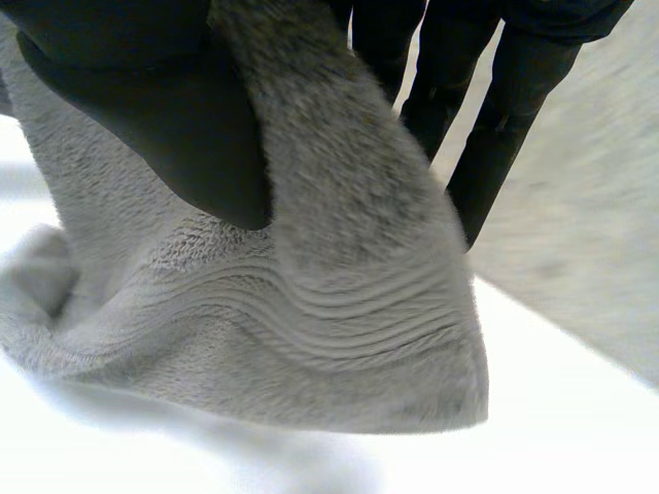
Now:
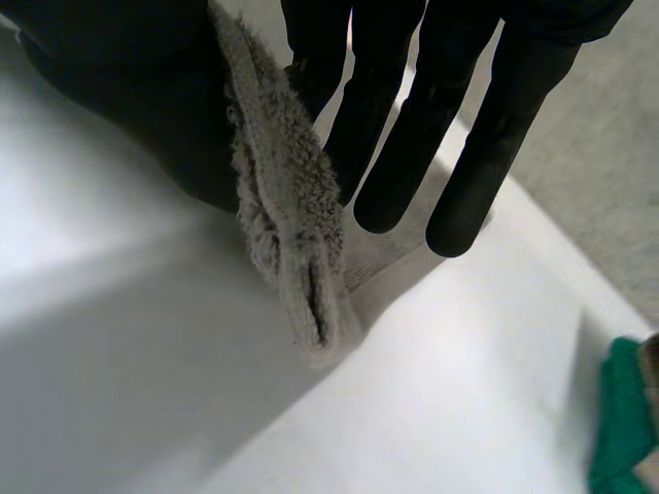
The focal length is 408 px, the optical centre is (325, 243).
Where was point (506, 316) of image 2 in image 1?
out of view
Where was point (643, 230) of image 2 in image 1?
out of view
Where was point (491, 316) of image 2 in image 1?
out of view
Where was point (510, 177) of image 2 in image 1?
[578, 337]
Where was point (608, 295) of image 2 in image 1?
out of view
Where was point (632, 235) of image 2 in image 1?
out of view
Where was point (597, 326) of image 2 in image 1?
out of view
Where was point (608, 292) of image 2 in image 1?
out of view
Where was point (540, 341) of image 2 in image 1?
out of view
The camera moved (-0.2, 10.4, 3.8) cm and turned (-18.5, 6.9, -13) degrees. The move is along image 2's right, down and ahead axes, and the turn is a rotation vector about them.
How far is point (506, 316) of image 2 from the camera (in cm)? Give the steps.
Match in image 1: out of view, so can't triangulate
Depth: about 30.3 cm
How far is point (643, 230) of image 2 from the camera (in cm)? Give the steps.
Match in image 1: out of view, so can't triangulate
Depth: about 52.2 cm
